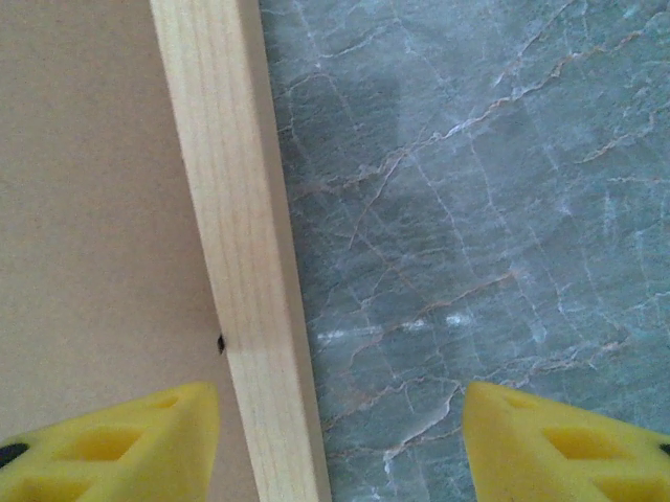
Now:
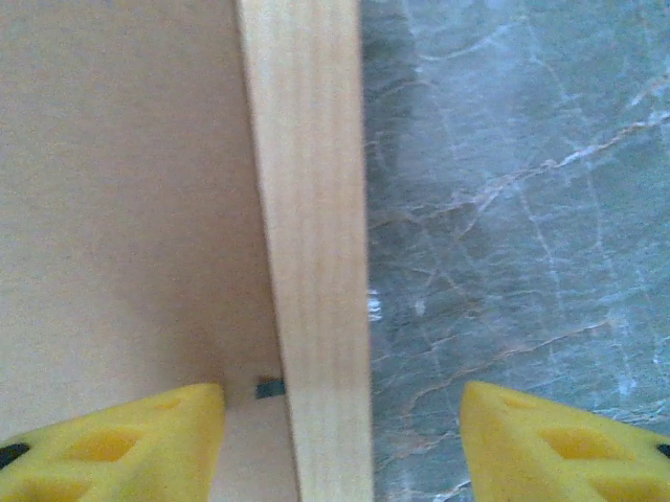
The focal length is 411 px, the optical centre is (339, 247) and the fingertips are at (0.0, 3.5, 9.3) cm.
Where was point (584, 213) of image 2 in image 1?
[473, 177]
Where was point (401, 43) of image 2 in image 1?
[302, 45]
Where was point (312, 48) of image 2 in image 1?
[210, 45]
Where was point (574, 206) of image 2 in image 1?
[464, 171]
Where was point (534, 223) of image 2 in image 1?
[432, 188]
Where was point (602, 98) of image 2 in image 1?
[471, 79]
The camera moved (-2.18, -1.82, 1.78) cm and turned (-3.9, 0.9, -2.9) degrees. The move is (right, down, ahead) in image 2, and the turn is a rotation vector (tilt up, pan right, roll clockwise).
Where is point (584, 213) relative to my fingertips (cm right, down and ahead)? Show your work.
In image 1: (473, 177)
Lens distortion: small
With the camera's turn undone = (473, 177) rotated by (3.9, -0.9, 2.9) degrees = (472, 155)
Parallax in x = 472 - 584 = -112 px
Pixels from centre = 472 - 339 = 133 px
Depth = (focal length · move right - pixels from centre · move ahead) / parallax = (411 · (-2.18) - 133 · 1.78) / (-112) = (-895.98 - 236.74) / (-112) = -1132.72 / (-112) = 10.1 cm
Right of the camera = (x - centre x) · depth / focal length = (584 - 339) · 10.1 / 411 = 6.0 cm
Down from the camera = (y - centre y) · depth / focal length = (213 - 247) · 10.1 / 411 = -0.8 cm
Offset = (right, down, depth) - fingertips = (6.0, -0.8, 10.1) - (0.0, 3.5, 9.3) = (6.0, -4.3, 0.8) cm
Between the fingers? no
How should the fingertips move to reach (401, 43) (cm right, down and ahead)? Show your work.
In image 1: (302, 45)
Lens distortion: small
With the camera's turn undone = (302, 45) rotated by (3.9, -0.9, 2.9) degrees = (305, 7)
Parallax in x = 305 - 401 = -96 px
Pixels from centre = 305 - 339 = -34 px
Depth = (focal length · move right - pixels from centre · move ahead) / parallax = (411 · (-2.18) - (-34) · 1.78) / (-96) = (-895.98 - (-60.52)) / (-96) = -835.46 / (-96) = 8.7 cm
Right of the camera = (x - centre x) · depth / focal length = (401 - 339) · 8.7 / 411 = 1.3 cm
Down from the camera = (y - centre y) · depth / focal length = (43 - 247) · 8.7 / 411 = -4.3 cm
Offset = (right, down, depth) - fingertips = (1.3, -4.3, 8.7) - (0.0, 3.5, 9.3) = (1.3, -7.8, -0.6) cm
Between the fingers? no
